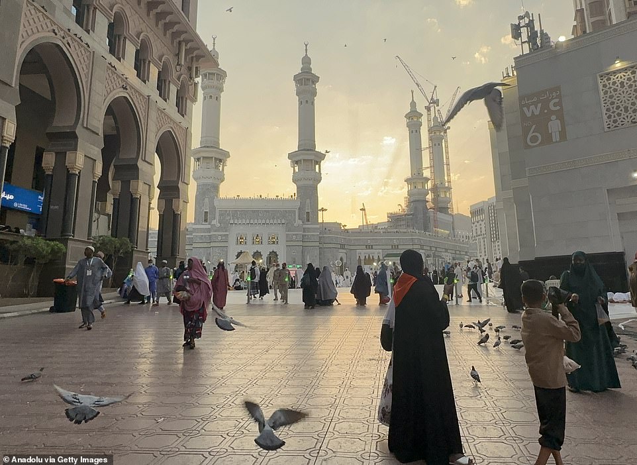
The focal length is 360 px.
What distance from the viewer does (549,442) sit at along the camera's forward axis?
64.7 inches

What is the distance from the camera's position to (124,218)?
41.9 ft

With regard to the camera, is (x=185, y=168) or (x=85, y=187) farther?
(x=185, y=168)

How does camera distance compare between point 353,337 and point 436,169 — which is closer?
point 353,337

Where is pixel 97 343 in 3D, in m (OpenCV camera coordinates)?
(-3.00, 1.50, 4.84)

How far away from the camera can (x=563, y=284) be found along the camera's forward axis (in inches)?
126

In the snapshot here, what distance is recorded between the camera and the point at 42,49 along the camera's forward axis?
9.30 metres

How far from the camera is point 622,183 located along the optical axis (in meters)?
9.29

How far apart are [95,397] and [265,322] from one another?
4.85m

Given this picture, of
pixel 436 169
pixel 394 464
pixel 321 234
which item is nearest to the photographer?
pixel 394 464

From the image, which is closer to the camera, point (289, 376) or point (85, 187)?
point (289, 376)

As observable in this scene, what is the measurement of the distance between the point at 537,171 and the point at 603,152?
155 centimetres

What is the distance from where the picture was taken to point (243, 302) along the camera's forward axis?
529 inches

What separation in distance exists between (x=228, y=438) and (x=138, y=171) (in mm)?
12749

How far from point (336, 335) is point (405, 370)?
3758mm

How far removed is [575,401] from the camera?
2.68m

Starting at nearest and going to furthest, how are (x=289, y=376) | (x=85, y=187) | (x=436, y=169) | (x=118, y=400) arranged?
(x=118, y=400), (x=289, y=376), (x=85, y=187), (x=436, y=169)

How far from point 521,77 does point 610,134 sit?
3.02m

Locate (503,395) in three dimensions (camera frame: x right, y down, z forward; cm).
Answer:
(141, 125, 272)

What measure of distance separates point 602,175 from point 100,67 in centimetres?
1461

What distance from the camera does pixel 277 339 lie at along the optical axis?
525cm

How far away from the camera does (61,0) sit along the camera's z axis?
31.1ft

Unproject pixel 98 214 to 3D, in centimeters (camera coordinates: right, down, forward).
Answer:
(-936, -75, 1521)
